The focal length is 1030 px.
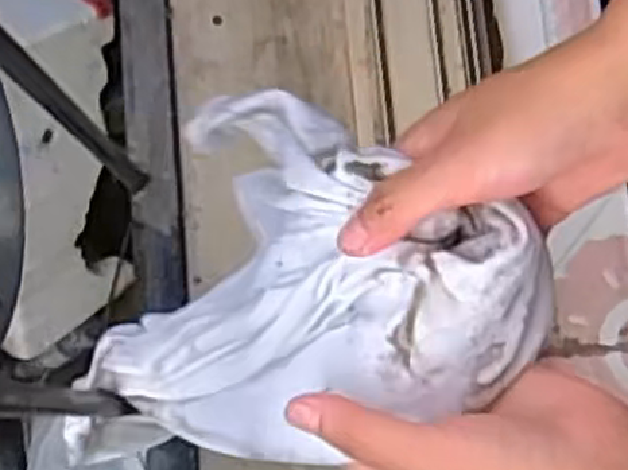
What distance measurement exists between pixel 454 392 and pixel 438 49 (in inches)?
9.95

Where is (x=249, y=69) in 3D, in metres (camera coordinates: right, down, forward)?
(-0.037, -0.097, 0.604)

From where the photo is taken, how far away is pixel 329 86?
0.602m

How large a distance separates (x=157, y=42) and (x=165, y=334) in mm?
221

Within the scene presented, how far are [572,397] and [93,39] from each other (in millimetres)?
1365

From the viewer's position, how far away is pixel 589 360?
22.31 inches

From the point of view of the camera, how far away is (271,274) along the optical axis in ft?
1.366

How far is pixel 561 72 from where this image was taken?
0.340m

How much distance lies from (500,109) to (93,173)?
57.31 inches

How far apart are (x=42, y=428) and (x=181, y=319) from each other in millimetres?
1728

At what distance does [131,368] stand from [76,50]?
1263 mm

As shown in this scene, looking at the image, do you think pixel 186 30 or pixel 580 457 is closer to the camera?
pixel 580 457

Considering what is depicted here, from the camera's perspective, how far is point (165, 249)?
0.584 meters

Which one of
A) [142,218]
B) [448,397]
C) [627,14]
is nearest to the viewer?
[627,14]

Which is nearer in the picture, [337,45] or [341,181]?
[341,181]

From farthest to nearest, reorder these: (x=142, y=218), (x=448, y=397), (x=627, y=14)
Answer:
(x=142, y=218)
(x=448, y=397)
(x=627, y=14)

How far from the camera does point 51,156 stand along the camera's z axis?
5.476ft

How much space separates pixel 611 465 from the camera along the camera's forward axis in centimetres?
33.9

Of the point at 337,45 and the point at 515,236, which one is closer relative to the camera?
the point at 515,236

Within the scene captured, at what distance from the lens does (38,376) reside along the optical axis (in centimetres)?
208.6

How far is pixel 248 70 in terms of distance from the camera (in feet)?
1.981

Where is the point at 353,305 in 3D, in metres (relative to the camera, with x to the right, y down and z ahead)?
(0.015, 0.027, 0.396)

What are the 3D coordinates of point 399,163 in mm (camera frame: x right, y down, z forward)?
(32, -26, 378)
